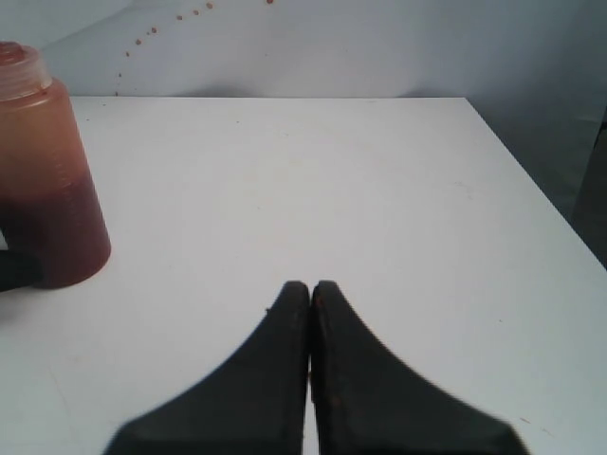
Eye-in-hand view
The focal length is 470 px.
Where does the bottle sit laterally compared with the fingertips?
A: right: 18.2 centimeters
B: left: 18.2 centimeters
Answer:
B
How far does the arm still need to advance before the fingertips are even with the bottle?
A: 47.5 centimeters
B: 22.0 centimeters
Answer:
B
